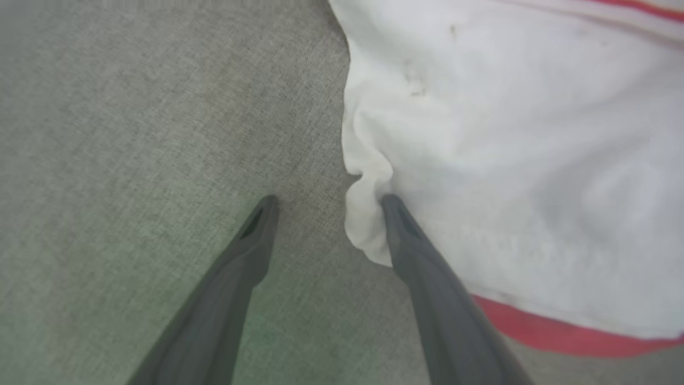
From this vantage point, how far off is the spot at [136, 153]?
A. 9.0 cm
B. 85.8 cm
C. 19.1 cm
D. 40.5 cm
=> A
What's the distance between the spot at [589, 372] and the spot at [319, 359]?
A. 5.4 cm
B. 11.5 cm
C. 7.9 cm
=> B
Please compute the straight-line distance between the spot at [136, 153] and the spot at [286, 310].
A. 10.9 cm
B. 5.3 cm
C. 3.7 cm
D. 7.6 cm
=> D
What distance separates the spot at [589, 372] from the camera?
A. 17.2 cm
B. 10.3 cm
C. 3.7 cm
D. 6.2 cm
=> B
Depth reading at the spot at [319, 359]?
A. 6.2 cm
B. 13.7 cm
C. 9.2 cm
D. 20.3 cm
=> C
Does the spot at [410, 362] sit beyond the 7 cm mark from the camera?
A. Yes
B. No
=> A
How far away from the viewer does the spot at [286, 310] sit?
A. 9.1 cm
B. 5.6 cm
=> A
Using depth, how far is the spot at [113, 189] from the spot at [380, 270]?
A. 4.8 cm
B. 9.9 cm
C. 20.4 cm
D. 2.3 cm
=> B
